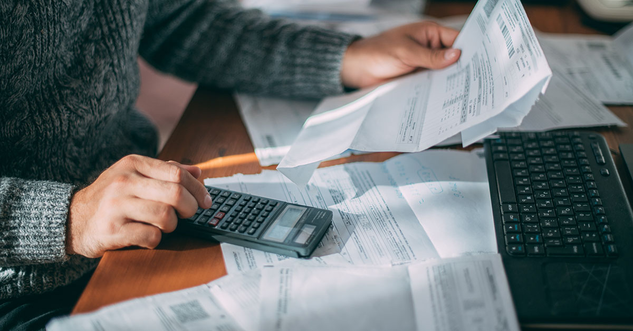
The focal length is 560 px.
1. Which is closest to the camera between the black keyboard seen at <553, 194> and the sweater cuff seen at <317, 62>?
black keyboard
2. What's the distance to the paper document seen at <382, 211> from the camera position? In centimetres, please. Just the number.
53.3
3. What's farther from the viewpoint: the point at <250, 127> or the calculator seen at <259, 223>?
point at <250, 127>
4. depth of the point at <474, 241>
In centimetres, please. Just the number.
49.7
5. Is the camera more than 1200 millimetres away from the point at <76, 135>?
no
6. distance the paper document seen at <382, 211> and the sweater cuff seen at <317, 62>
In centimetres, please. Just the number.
25.5
